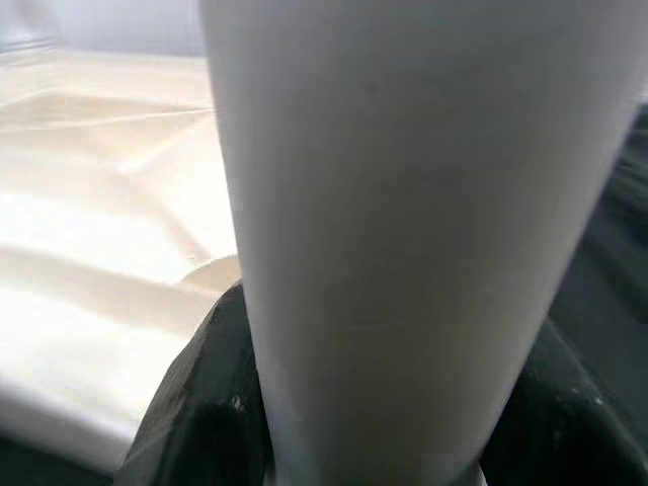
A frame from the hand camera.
Input: Find the depth of point [91, 329]. (Unit: millimetres) Format: JSON
Output: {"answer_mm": 143}
Input: Guess how far point [71, 293] is from the lens. (Unit: millimetres) Format: JSON
Output: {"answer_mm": 155}
Input: How much farther away does point [16, 413] sit than point [478, 453]? (Unit: millimetres) Format: JSON
Output: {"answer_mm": 62}
Input: Let me know whether point [28, 307] is farther from the camera than 77mm. Format: JSON
Output: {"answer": true}
Input: Between point [629, 227] and point [465, 105], which is at greater depth? Format: JSON
Output: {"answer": "point [629, 227]"}
Input: Point [16, 413] from point [28, 307], distance? (Unit: millimetres) Format: JSON
Output: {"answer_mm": 41}
